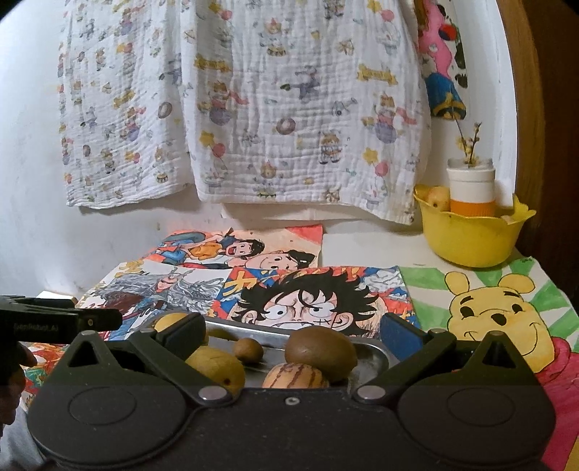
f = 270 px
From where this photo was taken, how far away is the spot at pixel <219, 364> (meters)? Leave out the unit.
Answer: 0.195
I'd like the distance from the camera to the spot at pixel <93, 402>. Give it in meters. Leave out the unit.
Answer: 0.041
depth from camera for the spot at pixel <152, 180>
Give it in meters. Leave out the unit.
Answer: 0.542
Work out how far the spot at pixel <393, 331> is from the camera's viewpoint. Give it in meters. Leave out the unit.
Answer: 0.111
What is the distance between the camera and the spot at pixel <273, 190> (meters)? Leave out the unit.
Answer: 0.512
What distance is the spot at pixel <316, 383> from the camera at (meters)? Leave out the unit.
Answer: 0.181
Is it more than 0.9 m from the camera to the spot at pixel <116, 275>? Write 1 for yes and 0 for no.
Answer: 0
